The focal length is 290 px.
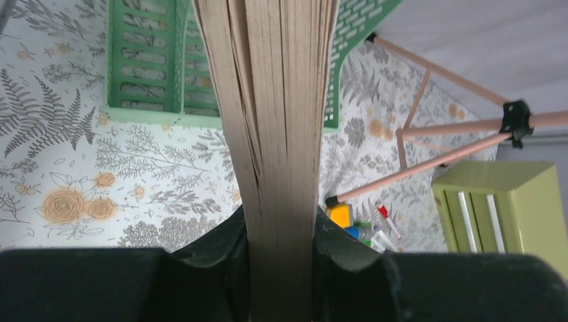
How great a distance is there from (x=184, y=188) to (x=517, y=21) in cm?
60.1

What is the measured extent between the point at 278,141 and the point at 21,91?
419mm

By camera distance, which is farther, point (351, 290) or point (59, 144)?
point (59, 144)

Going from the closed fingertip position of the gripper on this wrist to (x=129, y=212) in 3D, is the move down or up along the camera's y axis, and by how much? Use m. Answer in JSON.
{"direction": "down", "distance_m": 0.050}

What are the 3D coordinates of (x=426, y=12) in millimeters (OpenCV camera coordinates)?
(252, -270, 509)

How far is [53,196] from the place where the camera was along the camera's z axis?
14.15 inches

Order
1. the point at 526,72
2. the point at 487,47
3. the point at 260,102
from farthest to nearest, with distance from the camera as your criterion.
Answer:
1. the point at 526,72
2. the point at 487,47
3. the point at 260,102

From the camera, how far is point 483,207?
639 mm

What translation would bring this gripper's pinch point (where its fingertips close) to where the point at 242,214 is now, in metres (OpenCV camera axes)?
(-0.014, 0.000, -0.039)

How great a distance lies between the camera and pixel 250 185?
87 mm

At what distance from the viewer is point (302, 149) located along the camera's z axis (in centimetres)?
8.2

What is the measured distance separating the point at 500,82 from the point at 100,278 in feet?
2.674

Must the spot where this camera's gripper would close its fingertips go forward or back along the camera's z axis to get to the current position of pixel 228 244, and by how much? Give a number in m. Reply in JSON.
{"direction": "back", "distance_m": 0.068}

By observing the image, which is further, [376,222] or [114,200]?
[376,222]

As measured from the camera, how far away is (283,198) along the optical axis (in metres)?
0.088

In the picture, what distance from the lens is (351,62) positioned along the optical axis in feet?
1.942

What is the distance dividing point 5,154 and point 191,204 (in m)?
0.226

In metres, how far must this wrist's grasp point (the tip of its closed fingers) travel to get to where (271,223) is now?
0.058

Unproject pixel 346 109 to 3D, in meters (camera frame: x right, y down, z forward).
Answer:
(0.125, -0.112, 0.587)

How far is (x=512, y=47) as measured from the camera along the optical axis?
0.528 m

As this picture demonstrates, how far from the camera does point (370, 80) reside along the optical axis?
24.31 inches

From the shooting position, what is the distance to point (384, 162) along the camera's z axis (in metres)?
0.642

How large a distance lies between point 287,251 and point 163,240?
0.383 meters

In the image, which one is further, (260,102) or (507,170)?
(507,170)

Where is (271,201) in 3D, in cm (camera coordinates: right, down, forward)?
(-0.4, 1.1, 8.8)

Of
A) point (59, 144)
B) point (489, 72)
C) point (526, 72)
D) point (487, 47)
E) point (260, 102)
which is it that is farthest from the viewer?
point (489, 72)

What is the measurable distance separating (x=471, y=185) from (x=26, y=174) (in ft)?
2.607
